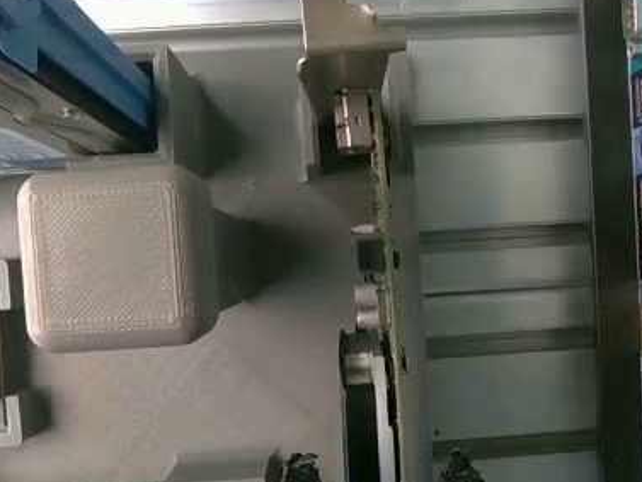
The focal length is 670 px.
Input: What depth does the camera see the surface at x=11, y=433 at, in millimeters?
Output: 231 millimeters.
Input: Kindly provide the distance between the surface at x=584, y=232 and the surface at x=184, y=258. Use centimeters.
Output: 18.7 centimeters.
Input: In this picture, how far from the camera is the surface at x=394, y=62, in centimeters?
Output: 24.9 centimeters.
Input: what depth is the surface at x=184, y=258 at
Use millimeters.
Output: 107 millimeters.
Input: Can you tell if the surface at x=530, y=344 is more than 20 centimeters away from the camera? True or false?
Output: True.
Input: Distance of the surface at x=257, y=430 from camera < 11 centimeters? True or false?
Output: False.
